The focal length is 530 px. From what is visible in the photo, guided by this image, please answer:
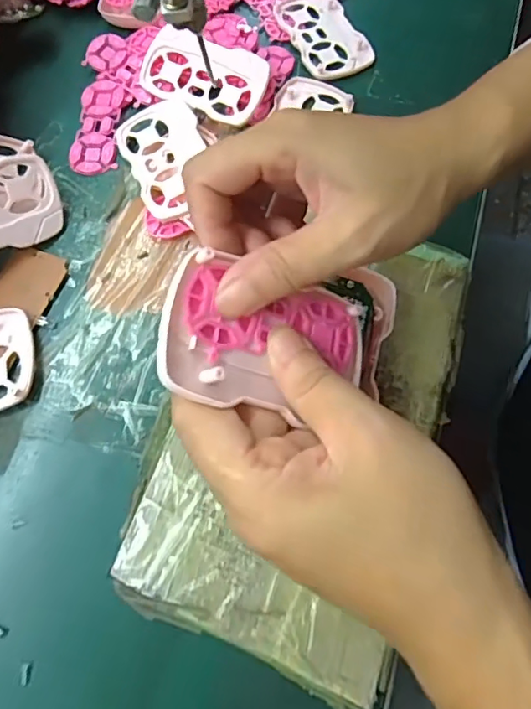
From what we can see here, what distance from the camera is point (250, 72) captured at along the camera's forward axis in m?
0.334

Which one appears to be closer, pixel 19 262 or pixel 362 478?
pixel 362 478

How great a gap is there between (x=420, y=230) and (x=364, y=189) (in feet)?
0.089

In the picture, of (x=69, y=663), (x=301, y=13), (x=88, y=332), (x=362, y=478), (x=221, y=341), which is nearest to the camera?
(x=362, y=478)

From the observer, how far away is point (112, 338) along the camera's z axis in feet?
1.046

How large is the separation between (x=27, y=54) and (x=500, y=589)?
0.435 metres

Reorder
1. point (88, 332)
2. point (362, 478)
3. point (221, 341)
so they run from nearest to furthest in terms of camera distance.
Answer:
point (362, 478) → point (221, 341) → point (88, 332)

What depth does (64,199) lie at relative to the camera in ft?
1.111

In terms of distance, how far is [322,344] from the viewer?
0.751ft

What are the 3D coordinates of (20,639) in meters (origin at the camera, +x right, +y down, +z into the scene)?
(-0.108, 0.114, 0.292)

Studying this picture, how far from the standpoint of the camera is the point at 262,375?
0.702 feet

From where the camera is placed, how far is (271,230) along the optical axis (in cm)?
22.7

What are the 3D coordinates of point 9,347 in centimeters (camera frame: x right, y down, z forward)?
(-14.1, -1.0, 31.2)

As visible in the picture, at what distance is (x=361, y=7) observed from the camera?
1.235ft

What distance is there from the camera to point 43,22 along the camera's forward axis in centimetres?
37.4

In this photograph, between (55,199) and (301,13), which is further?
(301,13)

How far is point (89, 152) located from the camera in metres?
0.342

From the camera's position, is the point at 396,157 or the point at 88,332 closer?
the point at 396,157

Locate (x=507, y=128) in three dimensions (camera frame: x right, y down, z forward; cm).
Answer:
(10.0, -9.2, 19.8)

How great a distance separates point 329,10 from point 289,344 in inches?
12.33

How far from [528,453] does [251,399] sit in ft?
0.854

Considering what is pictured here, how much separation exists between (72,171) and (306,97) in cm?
17.4

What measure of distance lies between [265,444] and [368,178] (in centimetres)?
9.9
